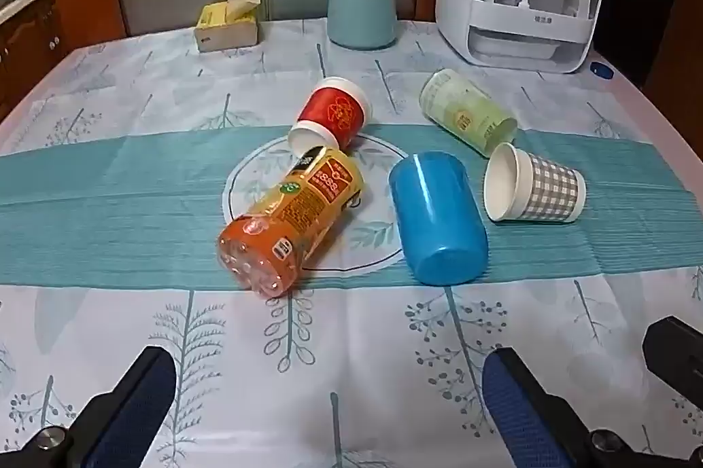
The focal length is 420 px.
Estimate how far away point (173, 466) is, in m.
0.235
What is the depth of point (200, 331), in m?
0.303
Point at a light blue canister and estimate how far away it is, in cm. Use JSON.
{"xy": [362, 4], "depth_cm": 55.8}
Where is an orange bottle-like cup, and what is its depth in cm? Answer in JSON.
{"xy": [293, 220], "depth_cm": 30.2}
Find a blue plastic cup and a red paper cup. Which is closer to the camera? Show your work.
Blue plastic cup: pixel (439, 221), depth ~ 30.4 cm
Red paper cup: pixel (332, 113), depth ~ 39.4 cm
Depths: 30.4 < 39.4
Closer to the camera: blue plastic cup
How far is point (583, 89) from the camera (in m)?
0.569
